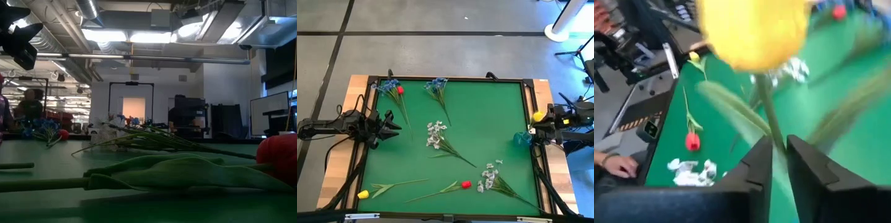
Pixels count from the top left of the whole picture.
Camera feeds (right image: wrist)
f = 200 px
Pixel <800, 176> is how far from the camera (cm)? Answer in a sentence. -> The estimated depth of pixel <800, 176> from the camera is 7.9 centimeters.
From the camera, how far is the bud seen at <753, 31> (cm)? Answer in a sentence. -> In this image, the depth of the bud seen at <753, 31> is roughly 7.3 centimeters.
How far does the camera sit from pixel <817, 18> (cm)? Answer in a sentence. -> Pixel <817, 18> lies at roughly 71.8 centimeters from the camera.
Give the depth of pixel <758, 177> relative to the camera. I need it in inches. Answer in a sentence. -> Pixel <758, 177> sits 2.4 inches from the camera.
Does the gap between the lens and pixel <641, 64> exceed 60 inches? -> Nope
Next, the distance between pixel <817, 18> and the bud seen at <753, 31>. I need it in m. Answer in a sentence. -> The distance separating pixel <817, 18> and the bud seen at <753, 31> is roughly 0.770 meters.
